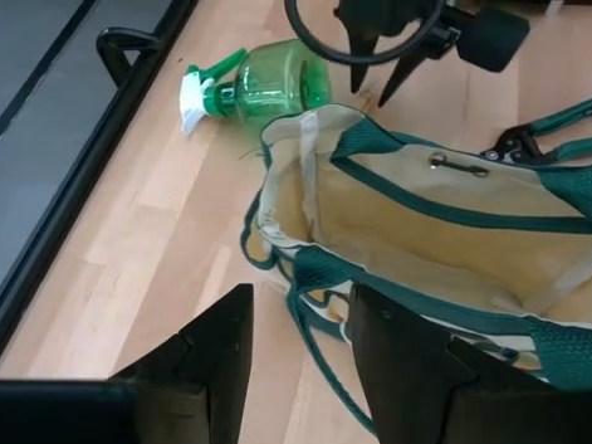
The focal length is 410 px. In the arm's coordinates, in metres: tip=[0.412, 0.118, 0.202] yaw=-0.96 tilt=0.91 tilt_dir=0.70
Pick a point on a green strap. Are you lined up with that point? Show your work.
Green strap: pixel (583, 356)
Going straight down, the gripper lands at: (312, 411)
Gap right in the image ≈ 0.095 m
Gap up in the image ≈ -0.005 m, ignoring height (the point only appears above the landing spot because of the viewpoint)
Image right, in the arm's axes = (cos(yaw), sin(yaw)) = (cos(-0.96), sin(-0.96)) = (0.574, -0.819)
Image up, in the arm's axes = (-sin(yaw), cos(yaw)) = (0.819, 0.574)
Move = gap right × image right + gap up × image up = 0.095 × (0.574, -0.819) + (-0.005) × (0.819, 0.574) = (0.050, -0.081) m
Goal = tip + move = (0.412, 0.118) + (0.050, -0.081) = (0.462, 0.037) m
Length of the move = √(0.050² + (-0.081)²) = 0.095 m
Lined up (within 0.02 m)? 0.095 ≥ 0.02, so no
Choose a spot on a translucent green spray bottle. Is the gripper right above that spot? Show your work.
Translucent green spray bottle: pixel (279, 87)
Going straight down, the gripper lands at: (312, 411)
Gap right in the image ≈ -0.011 m
Gap up in the image ≈ 0.237 m
Image right, in the arm's axes = (cos(yaw), sin(yaw)) = (cos(-0.96), sin(-0.96)) = (0.574, -0.819)
Image up, in the arm's axes = (-sin(yaw), cos(yaw)) = (0.819, 0.574)
Move = gap right × image right + gap up × image up = -0.011 × (0.574, -0.819) + 0.237 × (0.819, 0.574) = (0.188, 0.145) m
Goal = tip + move = (0.412, 0.118) + (0.188, 0.145) = (0.600, 0.263) m
Length of the move = √(0.188² + 0.145²) = 0.237 m
Lined up (within 0.02 m)? 0.237 ≥ 0.02, so no
